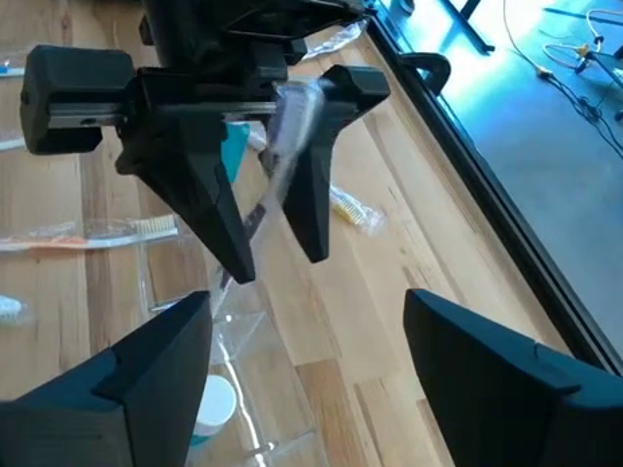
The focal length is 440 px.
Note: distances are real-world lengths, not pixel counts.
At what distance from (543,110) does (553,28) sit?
121.3cm

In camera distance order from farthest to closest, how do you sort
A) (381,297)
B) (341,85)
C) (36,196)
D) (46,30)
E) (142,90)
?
(46,30) > (381,297) > (36,196) > (341,85) > (142,90)

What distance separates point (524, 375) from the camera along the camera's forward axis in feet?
0.220

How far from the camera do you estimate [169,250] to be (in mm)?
332

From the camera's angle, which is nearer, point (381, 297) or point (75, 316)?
point (75, 316)

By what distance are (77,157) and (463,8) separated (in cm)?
339.8

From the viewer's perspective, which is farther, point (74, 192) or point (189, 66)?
point (74, 192)

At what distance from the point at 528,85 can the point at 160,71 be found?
10.520 ft

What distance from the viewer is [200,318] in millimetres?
90

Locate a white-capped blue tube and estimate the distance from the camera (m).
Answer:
(212, 400), 0.191 m

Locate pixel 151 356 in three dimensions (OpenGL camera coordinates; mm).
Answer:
(-26, -20, -68)

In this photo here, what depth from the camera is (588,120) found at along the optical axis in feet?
9.529

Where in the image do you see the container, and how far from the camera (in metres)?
(239,352), 0.308 metres

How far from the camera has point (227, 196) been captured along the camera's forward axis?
7.16 inches

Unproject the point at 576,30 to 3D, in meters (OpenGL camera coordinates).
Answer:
(2.099, 1.623, -3.614)

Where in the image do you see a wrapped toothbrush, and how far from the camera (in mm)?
[282,148], 219 mm

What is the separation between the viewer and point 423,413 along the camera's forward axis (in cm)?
33.3

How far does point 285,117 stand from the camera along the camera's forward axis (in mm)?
213

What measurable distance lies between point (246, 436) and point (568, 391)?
0.254m

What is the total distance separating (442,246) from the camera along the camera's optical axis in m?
0.446
